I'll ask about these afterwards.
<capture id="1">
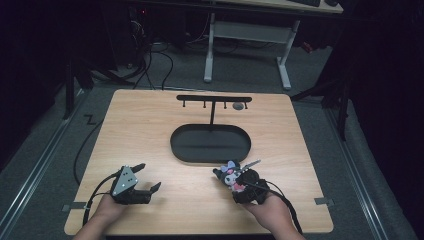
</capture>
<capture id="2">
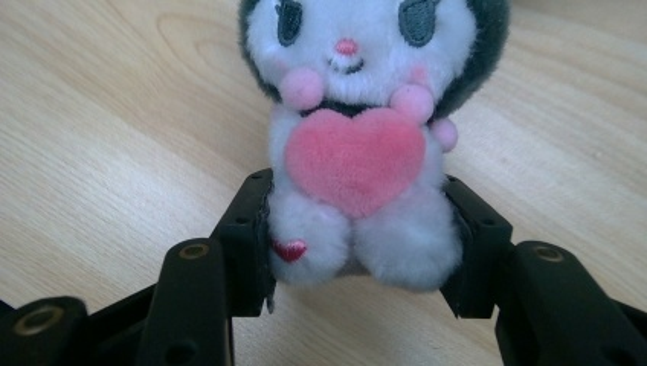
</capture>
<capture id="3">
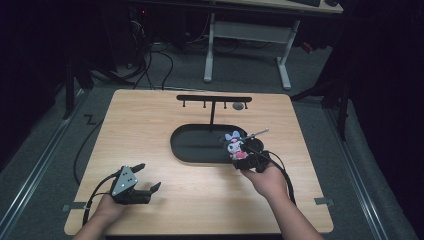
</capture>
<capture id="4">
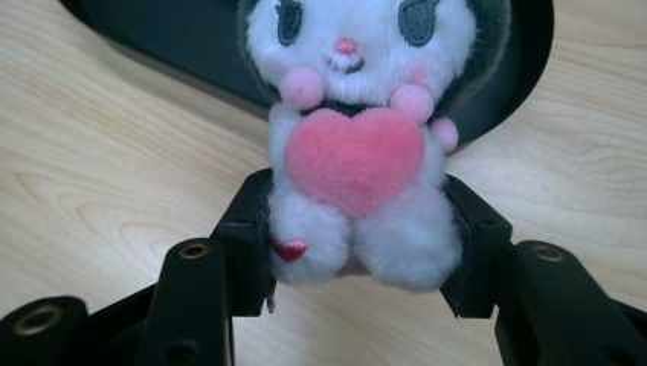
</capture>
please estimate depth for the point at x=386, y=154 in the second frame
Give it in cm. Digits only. 6.4
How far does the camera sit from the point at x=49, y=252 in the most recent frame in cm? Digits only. 19.0
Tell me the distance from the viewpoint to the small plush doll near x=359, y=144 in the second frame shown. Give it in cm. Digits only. 6.4
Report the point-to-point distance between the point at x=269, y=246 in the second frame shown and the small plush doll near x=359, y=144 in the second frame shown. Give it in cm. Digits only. 3.3
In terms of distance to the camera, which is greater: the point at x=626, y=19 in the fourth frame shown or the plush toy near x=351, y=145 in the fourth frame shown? point at x=626, y=19 in the fourth frame shown
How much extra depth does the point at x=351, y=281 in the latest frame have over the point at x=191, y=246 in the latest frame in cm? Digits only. 10.5
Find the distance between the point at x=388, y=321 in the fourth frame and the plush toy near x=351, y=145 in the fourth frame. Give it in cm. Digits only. 13.9
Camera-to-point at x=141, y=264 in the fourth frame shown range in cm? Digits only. 18.6
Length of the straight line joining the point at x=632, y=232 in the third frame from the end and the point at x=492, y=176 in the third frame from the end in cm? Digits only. 6.7
